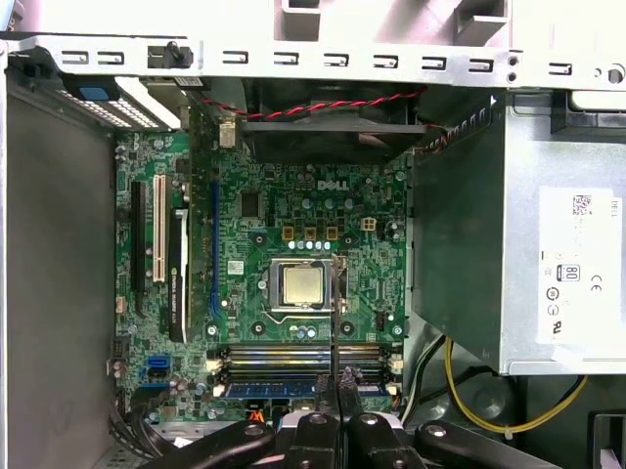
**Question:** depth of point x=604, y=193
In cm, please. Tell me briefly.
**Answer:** From the viewpoint of this photo, point x=604, y=193 is 19.3 centimeters away.

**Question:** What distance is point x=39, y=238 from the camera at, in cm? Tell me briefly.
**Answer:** Measured from the camera, point x=39, y=238 is 22.9 centimeters away.

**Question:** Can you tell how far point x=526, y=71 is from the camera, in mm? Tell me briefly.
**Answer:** Seen from the camera, point x=526, y=71 lies at a depth of 176 millimeters.

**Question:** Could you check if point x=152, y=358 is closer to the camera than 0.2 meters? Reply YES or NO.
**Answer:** NO.

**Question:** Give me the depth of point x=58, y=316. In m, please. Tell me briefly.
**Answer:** The distance from the camera to point x=58, y=316 is 0.248 meters.

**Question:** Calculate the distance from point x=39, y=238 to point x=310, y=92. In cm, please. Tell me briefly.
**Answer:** Measured point to point, point x=39, y=238 and point x=310, y=92 are 18.2 centimeters apart.

